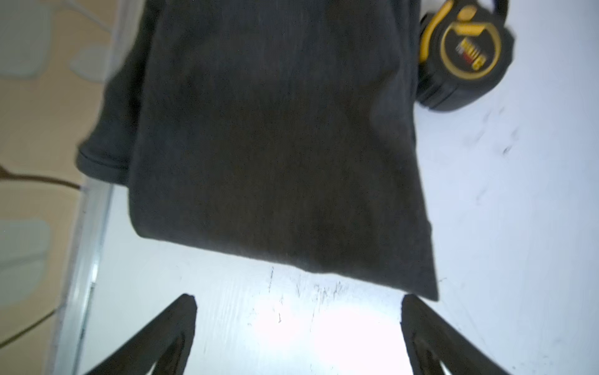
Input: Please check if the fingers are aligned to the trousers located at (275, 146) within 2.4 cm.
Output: nope
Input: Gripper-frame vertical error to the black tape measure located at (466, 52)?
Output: In gripper coordinates, the vertical delta from the gripper's pointing axis to the black tape measure located at (466, 52) is 10.0 cm up.
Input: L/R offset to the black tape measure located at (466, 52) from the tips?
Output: The left/right gap between the gripper fingers and the black tape measure located at (466, 52) measures 11.3 cm right.
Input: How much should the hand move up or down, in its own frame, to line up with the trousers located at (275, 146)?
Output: The up/down move of the end effector in its own frame that lines it up with the trousers located at (275, 146) is 4.7 cm up.
